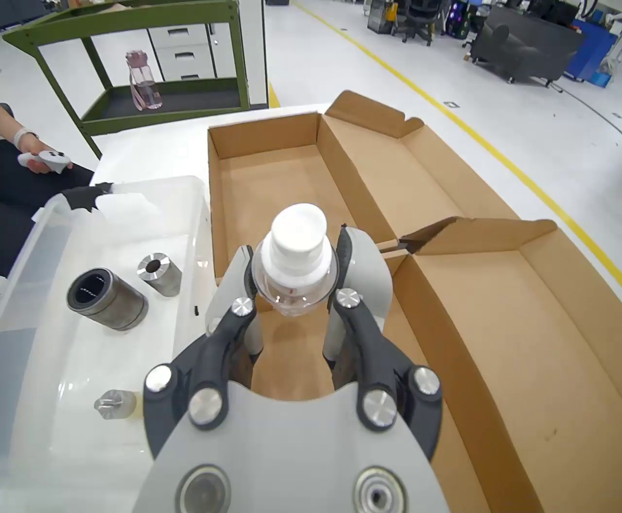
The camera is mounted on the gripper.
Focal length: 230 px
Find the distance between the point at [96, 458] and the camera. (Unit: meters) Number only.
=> 0.204
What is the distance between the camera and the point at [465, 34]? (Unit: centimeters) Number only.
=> 319.1
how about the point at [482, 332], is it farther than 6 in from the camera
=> yes
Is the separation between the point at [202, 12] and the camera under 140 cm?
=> yes
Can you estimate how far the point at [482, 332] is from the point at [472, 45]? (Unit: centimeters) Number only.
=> 390.6
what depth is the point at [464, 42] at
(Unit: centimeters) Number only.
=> 317.8
